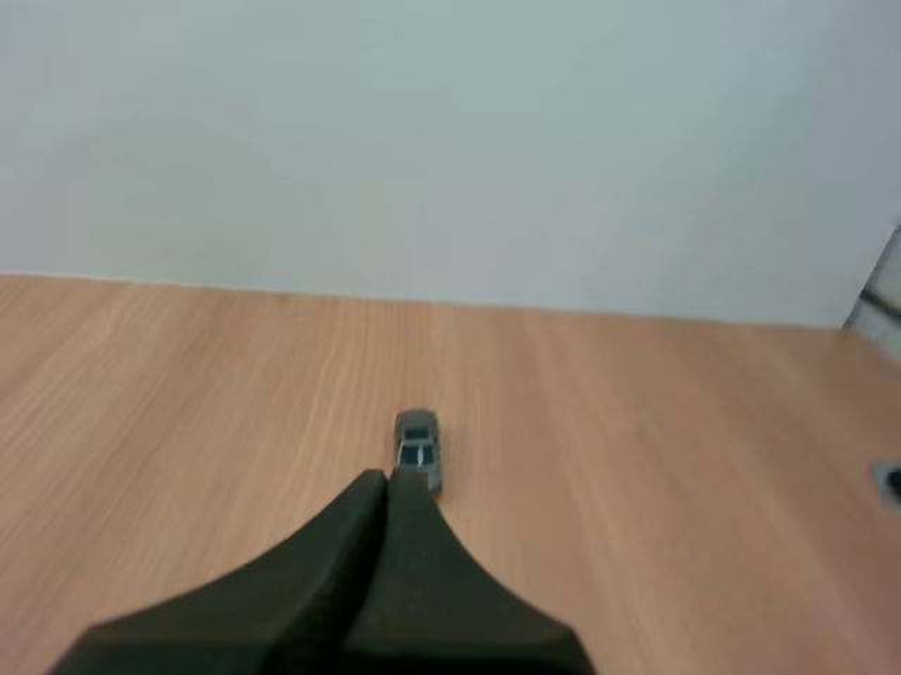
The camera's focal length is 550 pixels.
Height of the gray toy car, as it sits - 2.1cm
